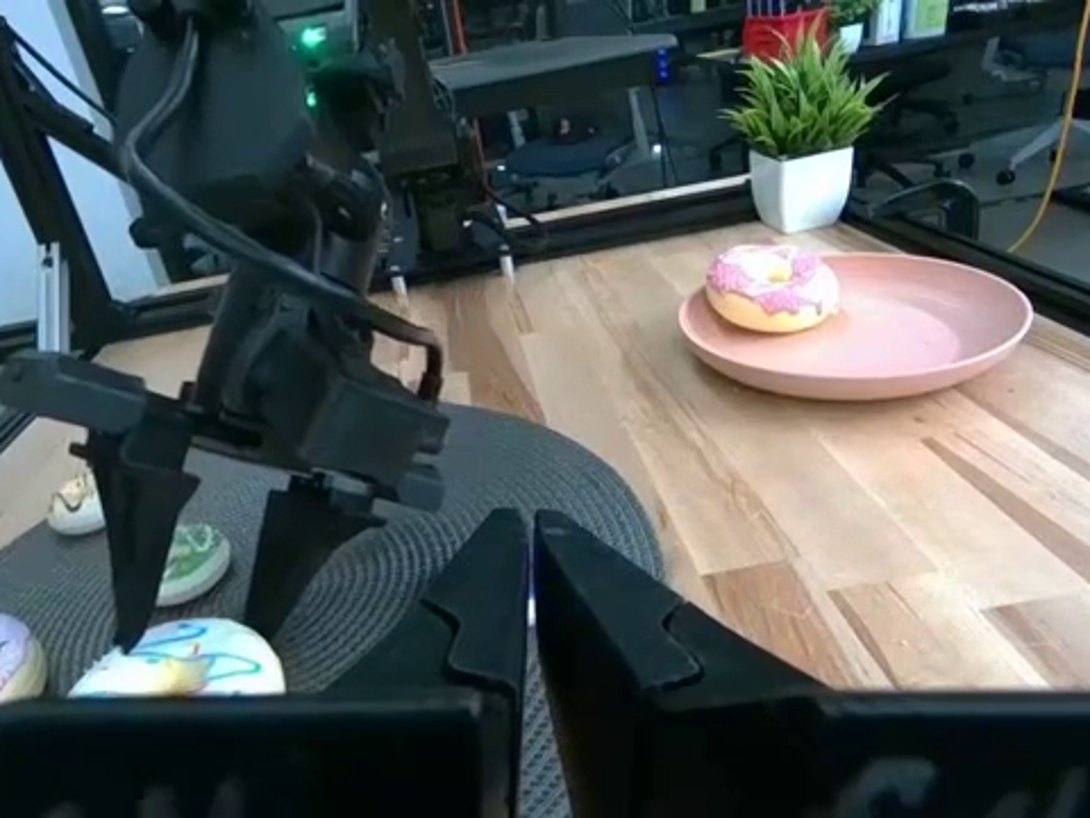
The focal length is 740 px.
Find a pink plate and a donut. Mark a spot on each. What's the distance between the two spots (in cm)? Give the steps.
Pink plate: pixel (934, 319), depth ≈ 46.9 cm
Donut: pixel (773, 287), depth ≈ 47.8 cm
Difference across the image ≈ 10.3 cm
Depth difference = 47.8 − 46.9 = 0.9 cm
Distance = √(difference across the image² + depth difference²) = √(10.3² + 0.9²) = 10.3 cm
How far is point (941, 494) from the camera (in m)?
0.333
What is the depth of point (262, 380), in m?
0.281
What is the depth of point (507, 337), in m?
0.586
